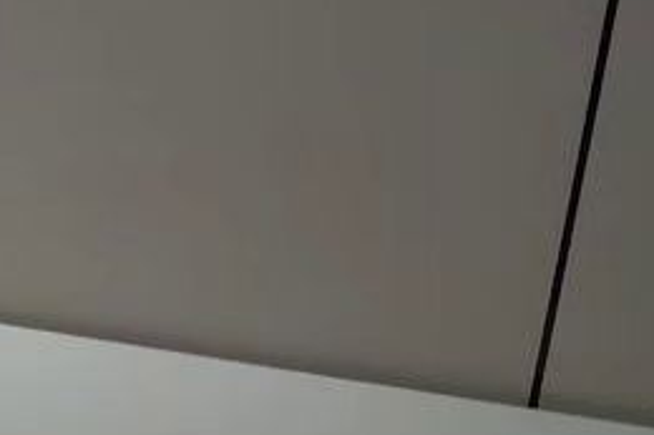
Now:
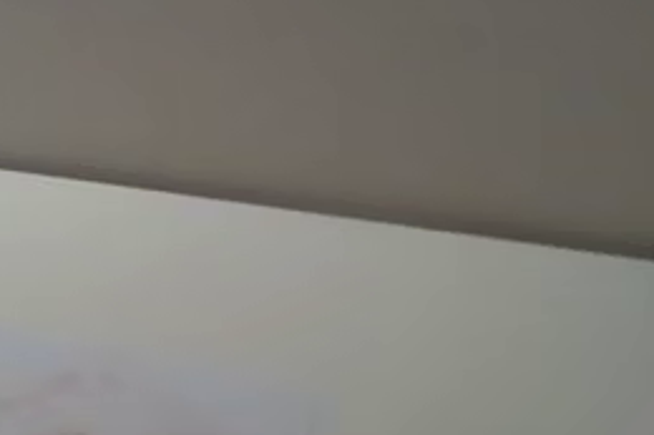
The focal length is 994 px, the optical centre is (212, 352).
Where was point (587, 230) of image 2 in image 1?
[466, 380]
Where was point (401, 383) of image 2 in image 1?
out of view
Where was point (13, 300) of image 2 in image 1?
out of view
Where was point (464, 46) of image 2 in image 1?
[365, 227]
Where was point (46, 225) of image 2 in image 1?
out of view
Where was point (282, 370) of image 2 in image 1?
out of view
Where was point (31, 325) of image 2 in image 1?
out of view
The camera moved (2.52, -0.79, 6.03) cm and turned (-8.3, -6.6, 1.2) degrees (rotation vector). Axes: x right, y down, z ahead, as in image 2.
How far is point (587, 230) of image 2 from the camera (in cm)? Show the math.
Match in image 1: (466, 380)
Lens distortion: small
Without the rotation = (466, 380) rotated by (8.3, 6.6, -1.2) degrees = (594, 227)
Parallax in x = 594 - 587 = 7 px, too small to triangulate
Depth ≈ 42.2 cm
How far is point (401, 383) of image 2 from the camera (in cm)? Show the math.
Match in image 1: out of view, so can't triangulate
Depth ≈ 36.0 cm
